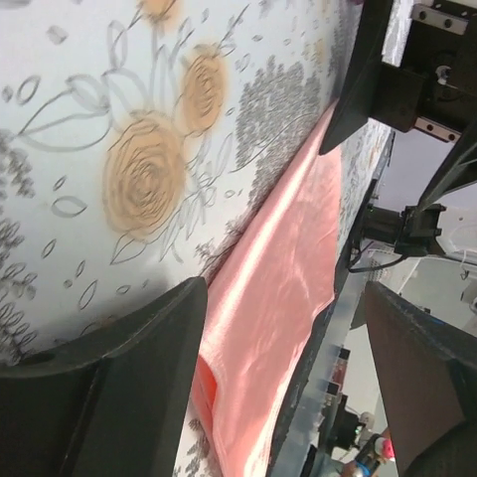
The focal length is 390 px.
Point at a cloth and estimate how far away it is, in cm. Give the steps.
Position in the image: (269, 292)
Endpoints: (212, 443), (325, 155)
Span in pixels = sqrt((325 - 212)^2 + (443 - 155)^2) = 309 px
Real span: about 22.3 cm
Depth = focal length * real span / span in pixels = 390 * 22.3 / 309 = 28.1 cm
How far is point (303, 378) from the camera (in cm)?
51.9
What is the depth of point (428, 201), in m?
0.272
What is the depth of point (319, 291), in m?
0.416
